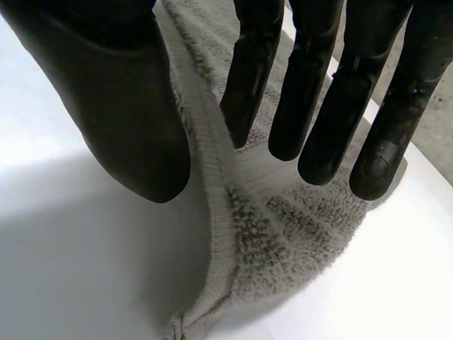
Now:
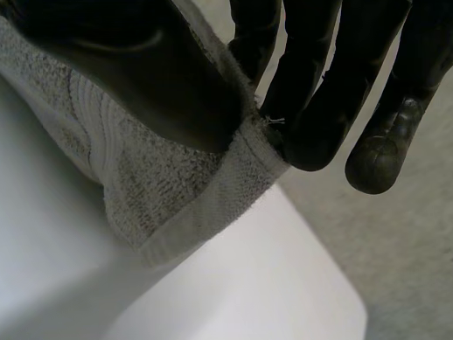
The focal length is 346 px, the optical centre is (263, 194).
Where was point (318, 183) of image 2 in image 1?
out of view
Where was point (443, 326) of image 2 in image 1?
out of view
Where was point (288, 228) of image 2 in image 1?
out of view
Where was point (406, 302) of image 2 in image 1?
out of view
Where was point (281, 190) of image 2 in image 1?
[446, 181]
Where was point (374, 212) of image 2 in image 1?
out of view
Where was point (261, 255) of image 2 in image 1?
out of view
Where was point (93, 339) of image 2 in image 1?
out of view
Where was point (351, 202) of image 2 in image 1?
out of view
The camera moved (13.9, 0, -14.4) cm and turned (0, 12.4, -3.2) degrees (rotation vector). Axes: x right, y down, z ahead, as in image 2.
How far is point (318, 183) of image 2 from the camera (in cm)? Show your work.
Match in image 1: out of view, so can't triangulate
Depth by eye ≈ 74.6 cm
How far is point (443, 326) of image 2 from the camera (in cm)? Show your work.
Match in image 1: out of view, so can't triangulate
Depth by eye ≈ 70.8 cm
